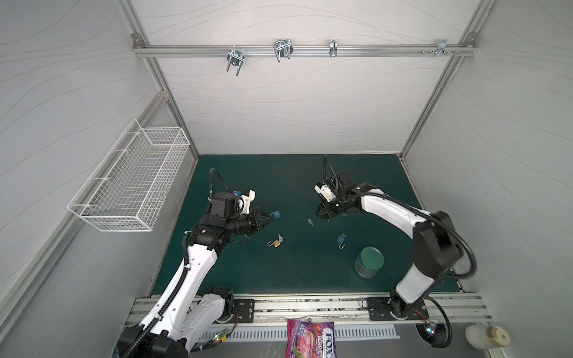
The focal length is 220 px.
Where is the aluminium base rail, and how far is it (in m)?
(271, 308), 0.763 m
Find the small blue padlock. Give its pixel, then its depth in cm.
(340, 239), 91.7 cm
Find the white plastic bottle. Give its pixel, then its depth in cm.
(483, 337), 64.8 cm
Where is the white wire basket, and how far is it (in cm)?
(128, 191), 69.2 cm
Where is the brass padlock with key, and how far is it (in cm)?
(276, 243), 90.2 cm
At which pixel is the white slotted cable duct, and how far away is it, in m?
(374, 332), 0.718 m
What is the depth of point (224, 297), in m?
0.641
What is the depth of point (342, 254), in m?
0.885
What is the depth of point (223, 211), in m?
0.580
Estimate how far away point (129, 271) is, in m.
0.751
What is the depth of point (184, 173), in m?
1.196
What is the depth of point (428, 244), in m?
0.468
